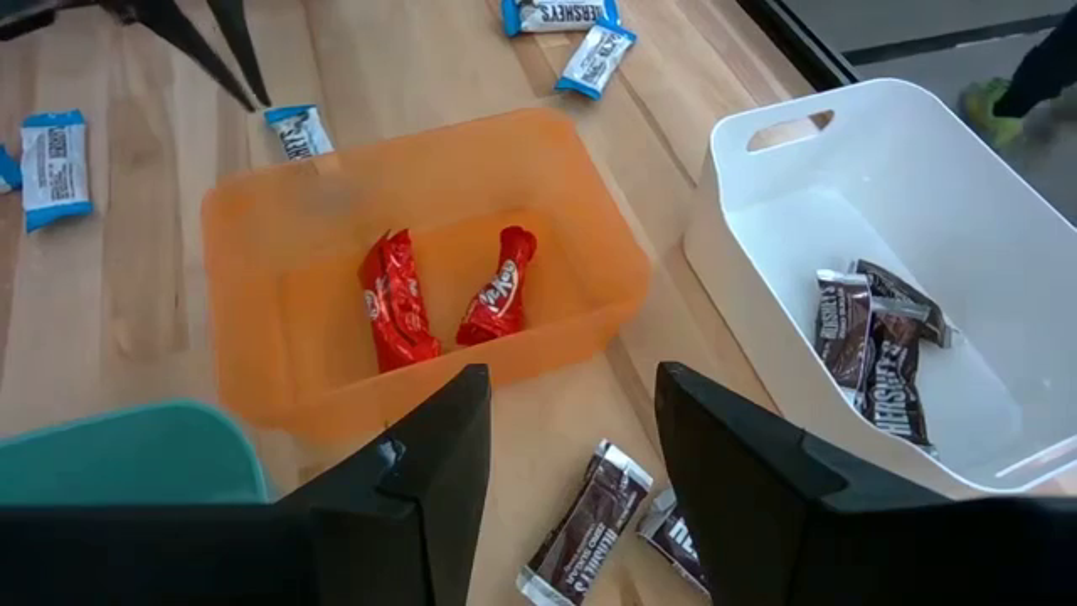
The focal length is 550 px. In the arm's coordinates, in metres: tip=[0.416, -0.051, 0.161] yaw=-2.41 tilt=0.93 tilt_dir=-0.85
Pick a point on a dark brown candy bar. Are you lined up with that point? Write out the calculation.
Dark brown candy bar: pixel (556, 579)
Spot straight below the gripper: (558, 531)
Gap right in the image ≈ -0.002 m
Gap up in the image ≈ -0.019 m
Image right, in the arm's axes = (cos(yaw), sin(yaw)) = (cos(-2.41), sin(-2.41)) = (-0.744, -0.668)
Image up, in the arm's axes = (-sin(yaw), cos(yaw)) = (0.668, -0.744)
Move = gap right · image right + gap up · image up = -0.002 · (-0.744, -0.668) + (-0.019) · (0.668, -0.744) = (-0.011, 0.015) m
Target = tip + move = (0.416, -0.051) + (-0.011, 0.015) = (0.405, -0.036) m
Distance to move = √((-0.011)² + 0.015²) = 0.019 m
Lined up (within 0.02 m)? 0.019 < 0.02, so yes
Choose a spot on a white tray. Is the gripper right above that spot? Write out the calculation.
White tray: pixel (887, 192)
Spot straight below the gripper: (558, 531)
Gap right in the image ≈ 0.201 m
Gap up in the image ≈ 0.186 m
Image right, in the arm's axes = (cos(yaw), sin(yaw)) = (cos(-2.41), sin(-2.41)) = (-0.744, -0.668)
Image up, in the arm's axes = (-sin(yaw), cos(yaw)) = (0.668, -0.744)
Move = gap right · image right + gap up · image up = 0.201 · (-0.744, -0.668) + 0.186 · (0.668, -0.744) = (-0.025, -0.273) m
Target = tip + move = (0.416, -0.051) + (-0.025, -0.273) = (0.391, -0.324) m
Distance to move = √((-0.025)² + (-0.273)²) = 0.274 m
Lined up (within 0.02 m)? 0.274 ≥ 0.02, so no
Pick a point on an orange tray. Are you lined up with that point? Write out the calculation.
Orange tray: pixel (458, 182)
Spot straight below the gripper: (558, 531)
Gap right in the image ≈ -0.054 m
Gap up in the image ≈ 0.179 m
Image right, in the arm's axes = (cos(yaw), sin(yaw)) = (cos(-2.41), sin(-2.41)) = (-0.744, -0.668)
Image up, in the arm's axes = (-sin(yaw), cos(yaw)) = (0.668, -0.744)
Move = gap right · image right + gap up · image up = -0.054 · (-0.744, -0.668) + 0.179 · (0.668, -0.744) = (0.160, -0.097) m
Target = tip + move = (0.416, -0.051) + (0.160, -0.097) = (0.576, -0.148) m
Distance to move = √(0.160² + (-0.097)²) = 0.187 m
Lined up (within 0.02 m)? 0.187 ≥ 0.02, so no
